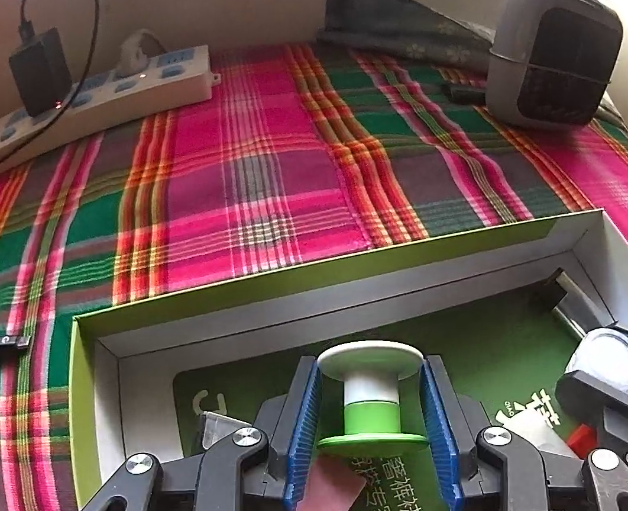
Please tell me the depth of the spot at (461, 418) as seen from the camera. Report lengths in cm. 7.9
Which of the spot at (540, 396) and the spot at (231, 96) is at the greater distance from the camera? spot at (231, 96)
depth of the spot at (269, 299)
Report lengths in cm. 12.8
